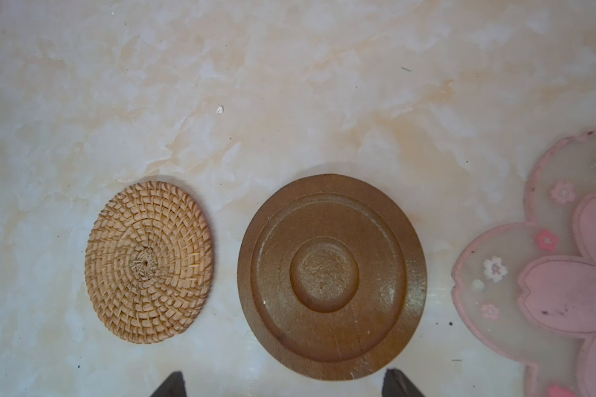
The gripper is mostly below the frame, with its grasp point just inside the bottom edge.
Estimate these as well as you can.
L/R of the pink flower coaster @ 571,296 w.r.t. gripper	Right.
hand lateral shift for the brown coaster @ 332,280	2.9 cm to the right.
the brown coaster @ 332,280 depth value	16.7 cm.
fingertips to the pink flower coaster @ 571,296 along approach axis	5.2 cm.
